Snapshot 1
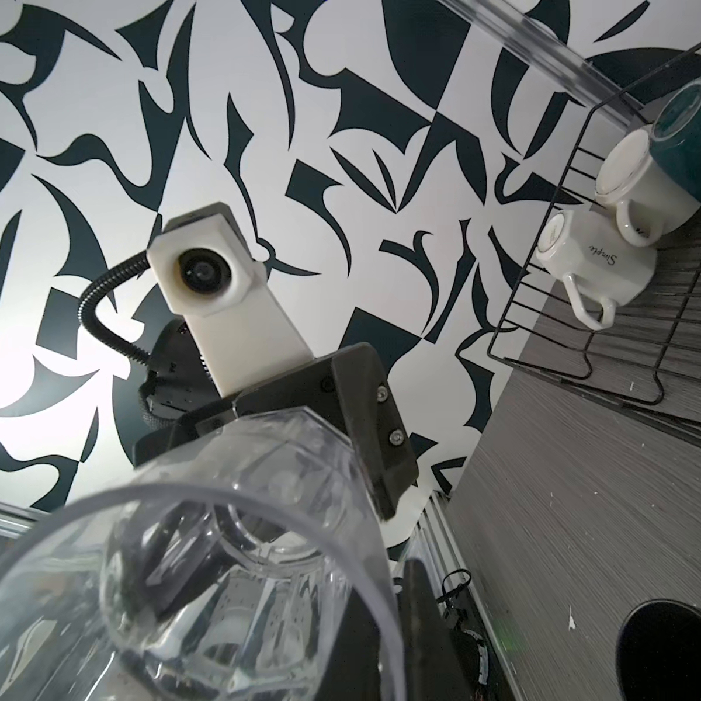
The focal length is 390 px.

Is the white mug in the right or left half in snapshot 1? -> right
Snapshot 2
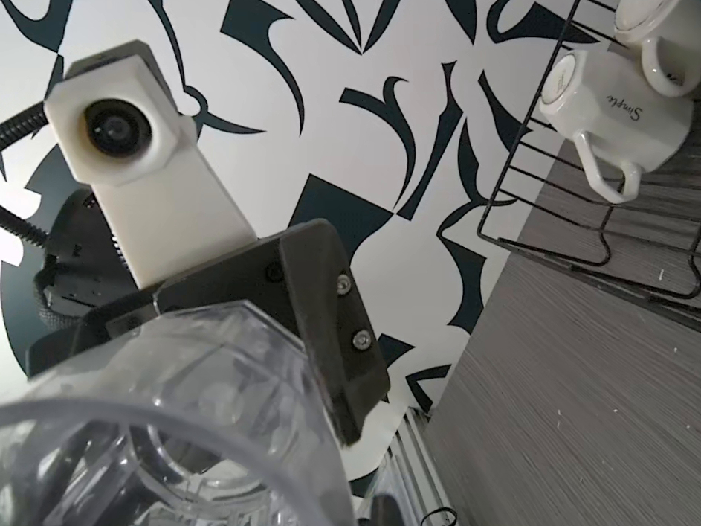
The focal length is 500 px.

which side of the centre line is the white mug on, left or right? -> right
